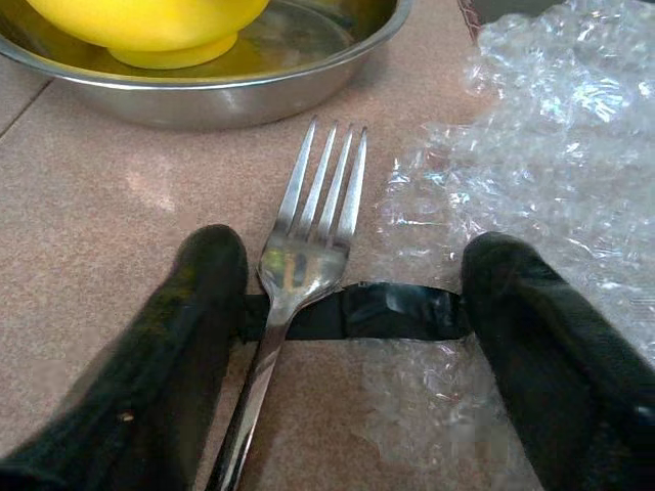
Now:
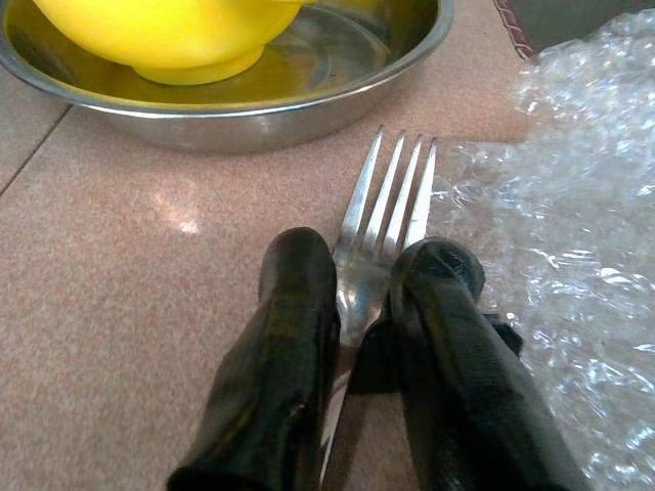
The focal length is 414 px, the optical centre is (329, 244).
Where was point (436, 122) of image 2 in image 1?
[396, 108]
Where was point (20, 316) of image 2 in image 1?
out of view
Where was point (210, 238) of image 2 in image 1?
[177, 205]
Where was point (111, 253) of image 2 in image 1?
[82, 217]
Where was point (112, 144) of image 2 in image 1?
[86, 121]
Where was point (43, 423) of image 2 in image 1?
[11, 364]
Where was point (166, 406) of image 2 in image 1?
hidden
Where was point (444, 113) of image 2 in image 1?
[404, 99]
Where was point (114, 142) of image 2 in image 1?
[88, 119]
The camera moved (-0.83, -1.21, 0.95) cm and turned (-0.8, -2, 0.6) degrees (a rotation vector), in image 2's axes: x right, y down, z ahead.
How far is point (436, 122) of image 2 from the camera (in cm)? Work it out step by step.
Match in image 1: (396, 108)
Lens distortion: small
Without the rotation = (396, 108) rotated by (0.8, 2, -0.6) degrees = (410, 100)
Shift in x = 410 − 436 = -26 px
Pixels from centre = 410 − 329 = 81 px
Depth = (focal length × move right − pixels from centre × move ahead) ÷ shift = (414 × (-0.83) − 81 × 0.95) ÷ (-26) = (-343.62 − 76.95) ÷ (-26) = -420.57 ÷ (-26) = 16.2 cm
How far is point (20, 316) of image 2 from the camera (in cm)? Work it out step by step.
Match in image 1: out of view, so can't triangulate
Depth ≈ 10.7 cm
